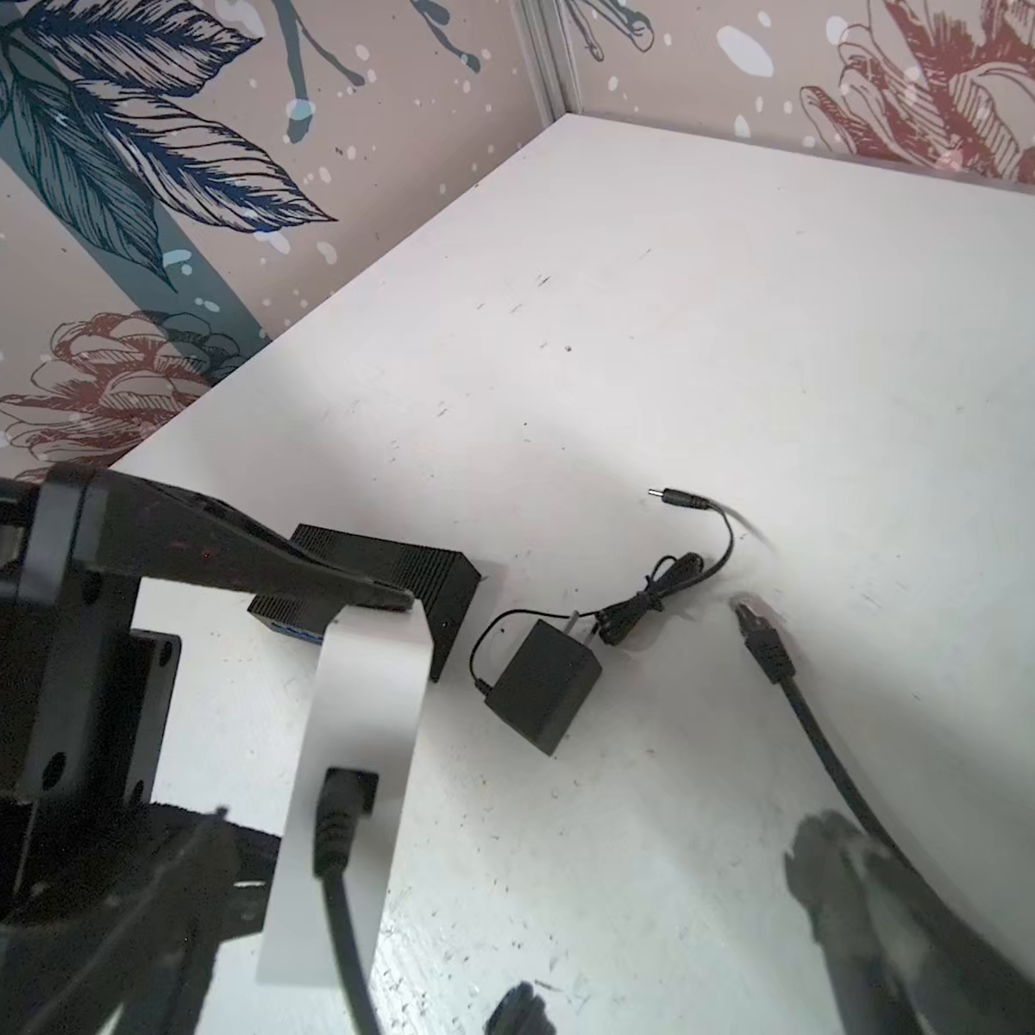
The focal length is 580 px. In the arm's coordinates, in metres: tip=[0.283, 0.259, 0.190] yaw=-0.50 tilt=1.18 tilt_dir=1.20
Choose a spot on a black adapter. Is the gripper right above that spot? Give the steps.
Black adapter: pixel (542, 687)
Spot straight below the gripper: (656, 944)
Gap right in the picture ≈ -0.036 m
Gap up in the picture ≈ 0.093 m
Picture right, in the arm's axes = (cos(yaw), sin(yaw)) = (cos(-0.50), sin(-0.50)) = (0.878, -0.479)
Picture up, in the arm's axes = (-sin(yaw), cos(yaw)) = (0.479, 0.878)
Move = gap right × picture right + gap up × picture up = -0.036 × (0.878, -0.479) + 0.093 × (0.479, 0.878) = (0.013, 0.099) m
New position = tip + move = (0.283, 0.259) + (0.013, 0.099) = (0.296, 0.358) m
Length of the move = √(0.013² + 0.099²) = 0.100 m
Lined up (within 0.02 m)? 0.100 ≥ 0.02, so no
